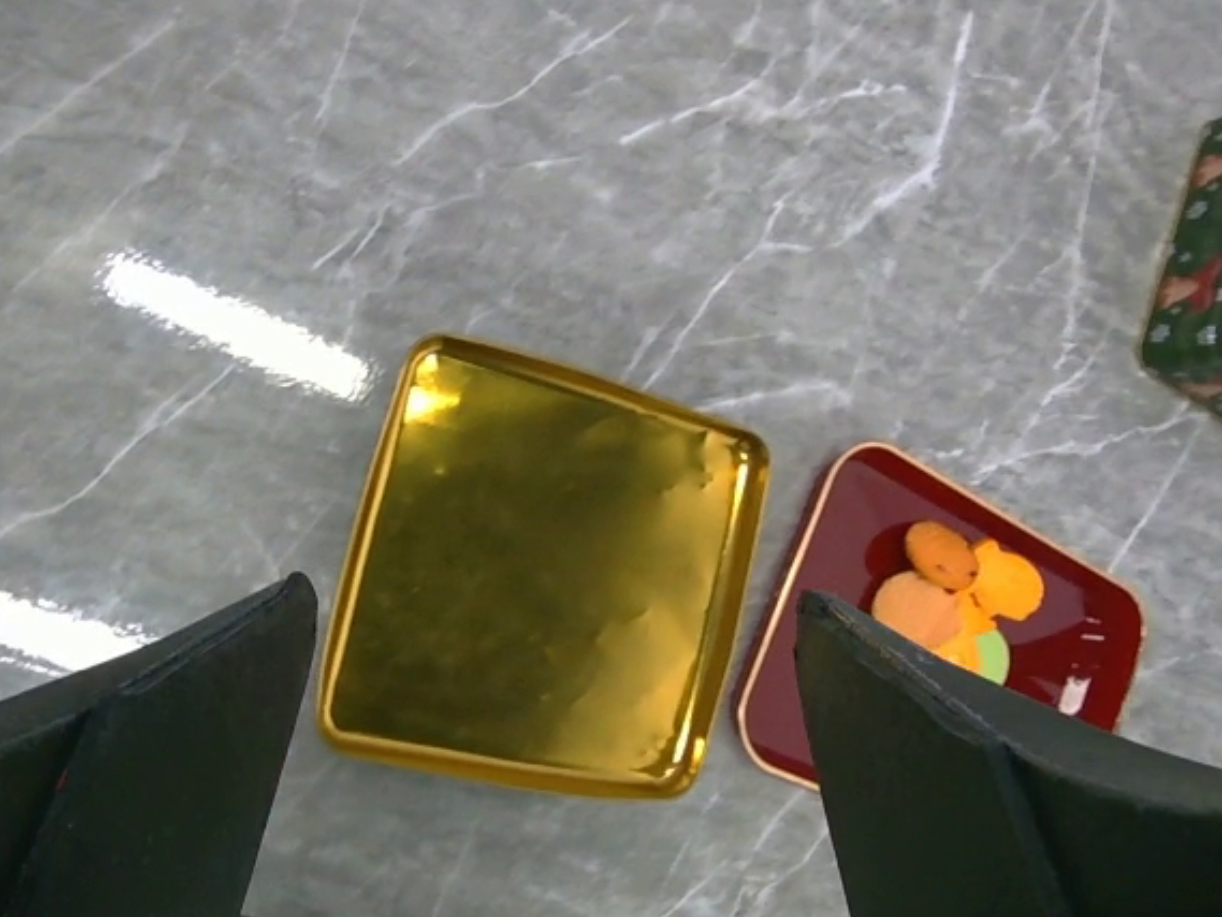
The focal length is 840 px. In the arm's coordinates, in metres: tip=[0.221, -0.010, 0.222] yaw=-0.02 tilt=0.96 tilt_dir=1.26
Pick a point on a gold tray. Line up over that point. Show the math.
Gold tray: at (548, 561)
Spot straight below the gripper: (380, 554)
Error right in the picture ≈ 0.073 m
Error up in the picture ≈ -0.004 m
Picture right, in the arm's axes = (cos(yaw), sin(yaw)) = (cos(-0.02), sin(-0.02)) = (1.000, -0.020)
Picture up, in the arm's axes = (-sin(yaw), cos(yaw)) = (0.020, 1.000)
Move = error right × picture right + error up × picture up = 0.073 × (1.000, -0.020) + (-0.004) × (0.020, 1.000) = (0.073, -0.005) m
Target = tip + move = (0.221, -0.010) + (0.073, -0.005) = (0.294, -0.015) m
Length of the move = √(0.073² + (-0.005)²) = 0.073 m
Lined up to begin with (within 0.02 m)? 0.073 ≥ 0.02, so no
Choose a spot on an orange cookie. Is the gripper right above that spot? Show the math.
Orange cookie: at (939, 552)
Spot straight below the gripper: (380, 554)
Error right in the picture ≈ 0.272 m
Error up in the picture ≈ 0.000 m
Picture right, in the arm's axes = (cos(yaw), sin(yaw)) = (cos(-0.02), sin(-0.02)) = (1.000, -0.020)
Picture up, in the arm's axes = (-sin(yaw), cos(yaw)) = (0.020, 1.000)
Move = error right × picture right + error up × picture up = 0.272 × (1.000, -0.020) + 0.000 × (0.020, 1.000) = (0.272, -0.005) m
Target = tip + move = (0.221, -0.010) + (0.272, -0.005) = (0.493, -0.015) m
Length of the move = √(0.272² + (-0.005)²) = 0.272 m
Lined up (within 0.02 m)? 0.272 ≥ 0.02, so no
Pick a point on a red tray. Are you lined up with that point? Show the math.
Red tray: at (1083, 636)
Spot straight below the gripper: (380, 554)
Error right in the picture ≈ 0.396 m
Error up in the picture ≈ -0.050 m
Picture right, in the arm's axes = (cos(yaw), sin(yaw)) = (cos(-0.02), sin(-0.02)) = (1.000, -0.020)
Picture up, in the arm's axes = (-sin(yaw), cos(yaw)) = (0.020, 1.000)
Move = error right × picture right + error up × picture up = 0.396 × (1.000, -0.020) + (-0.050) × (0.020, 1.000) = (0.395, -0.058) m
Target = tip + move = (0.221, -0.010) + (0.395, -0.058) = (0.616, -0.068) m
Length of the move = √(0.395² + (-0.058)²) = 0.399 m
Lined up (within 0.02 m)? 0.399 ≥ 0.02, so no
